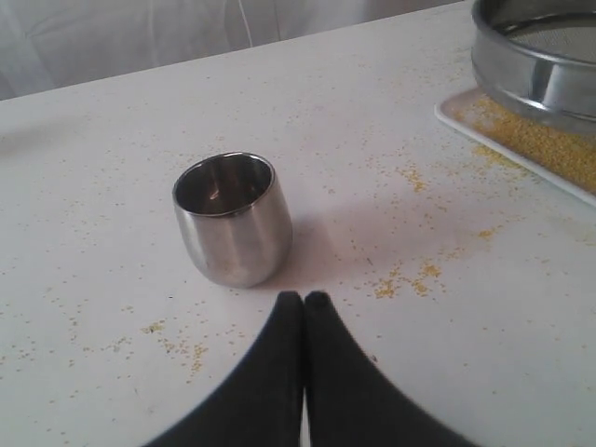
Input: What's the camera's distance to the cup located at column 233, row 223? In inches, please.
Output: 10.7 in
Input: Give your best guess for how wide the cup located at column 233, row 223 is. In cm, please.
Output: 6.9 cm
